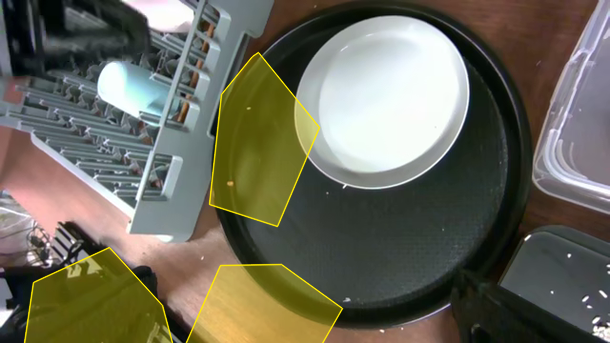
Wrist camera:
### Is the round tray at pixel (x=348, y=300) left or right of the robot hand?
Right

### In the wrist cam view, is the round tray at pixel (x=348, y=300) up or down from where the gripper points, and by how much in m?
Down by 0.207 metres

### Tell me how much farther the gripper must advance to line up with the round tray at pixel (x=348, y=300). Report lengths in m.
Roughly 0.184 metres

